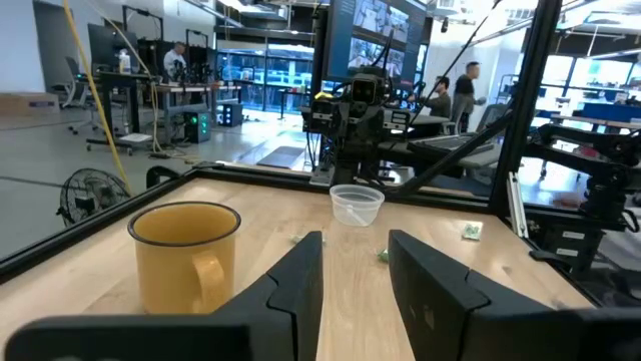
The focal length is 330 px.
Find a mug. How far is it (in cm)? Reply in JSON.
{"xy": [183, 231], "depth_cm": 39.7}
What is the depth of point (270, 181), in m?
0.799
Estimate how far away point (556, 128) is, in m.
0.837
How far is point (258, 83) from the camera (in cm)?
546.9
